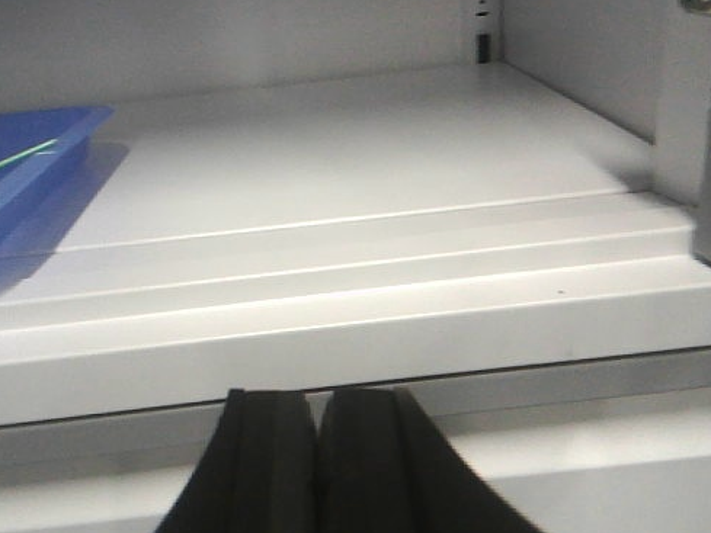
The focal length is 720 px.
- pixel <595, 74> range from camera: 43.6 centimetres
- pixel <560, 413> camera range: 26.5 centimetres
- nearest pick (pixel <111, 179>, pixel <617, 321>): pixel <617, 321>
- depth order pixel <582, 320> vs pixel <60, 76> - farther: pixel <60, 76>
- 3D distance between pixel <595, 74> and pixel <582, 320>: 24.7 centimetres
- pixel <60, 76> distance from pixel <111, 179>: 27.4 centimetres
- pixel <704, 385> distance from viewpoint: 25.7 centimetres
